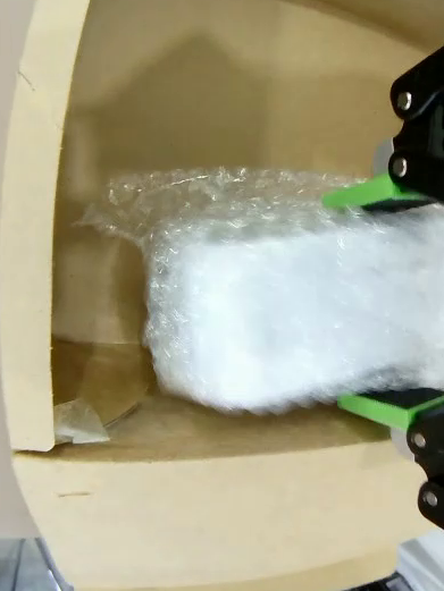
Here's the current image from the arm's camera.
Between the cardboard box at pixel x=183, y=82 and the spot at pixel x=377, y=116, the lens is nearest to the cardboard box at pixel x=183, y=82.
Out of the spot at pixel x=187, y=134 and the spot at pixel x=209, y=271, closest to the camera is the spot at pixel x=209, y=271.
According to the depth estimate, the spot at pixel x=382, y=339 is 12.4 cm from the camera.
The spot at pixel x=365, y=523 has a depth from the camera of 16.9 cm.
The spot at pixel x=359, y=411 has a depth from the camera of 12.7 cm.
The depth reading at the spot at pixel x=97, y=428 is 10.8 cm.
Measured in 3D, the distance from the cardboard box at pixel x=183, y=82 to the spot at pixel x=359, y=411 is 15.3 cm.
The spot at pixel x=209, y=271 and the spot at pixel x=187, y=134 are 9.2 cm apart.
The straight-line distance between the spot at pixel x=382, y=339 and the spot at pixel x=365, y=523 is 10.7 cm.
